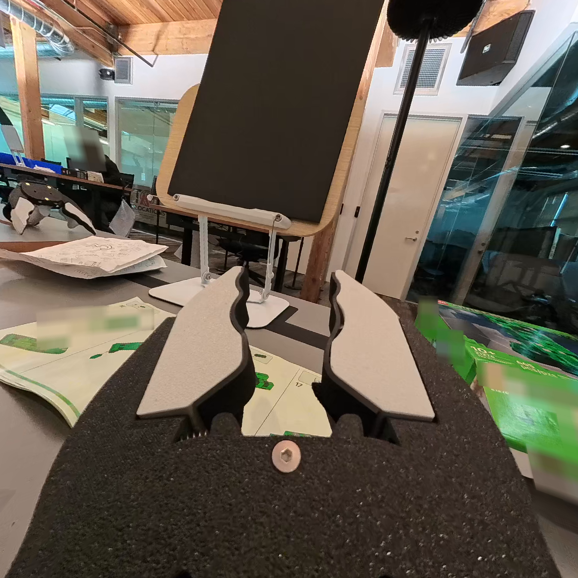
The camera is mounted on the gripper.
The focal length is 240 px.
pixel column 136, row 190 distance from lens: 4.98 metres
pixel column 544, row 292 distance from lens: 2.62 metres
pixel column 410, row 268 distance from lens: 3.52 metres
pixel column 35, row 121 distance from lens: 3.68 metres
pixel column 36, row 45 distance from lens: 3.78 metres
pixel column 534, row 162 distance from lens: 3.42 metres
